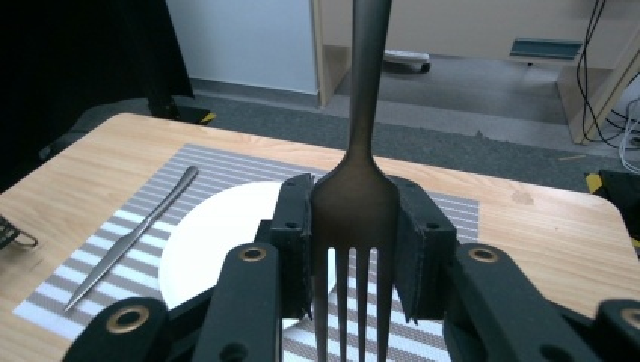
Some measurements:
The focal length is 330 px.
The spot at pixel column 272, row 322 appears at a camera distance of five centimetres.
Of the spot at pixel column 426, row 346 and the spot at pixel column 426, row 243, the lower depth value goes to the spot at pixel column 426, row 243.
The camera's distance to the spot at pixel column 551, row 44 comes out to one hundred sixteen centimetres.
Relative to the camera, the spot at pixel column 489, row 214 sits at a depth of thirty-nine centimetres.
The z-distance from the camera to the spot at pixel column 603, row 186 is one hundred seventeen centimetres.
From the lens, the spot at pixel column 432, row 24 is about one hundred twenty-six centimetres away.
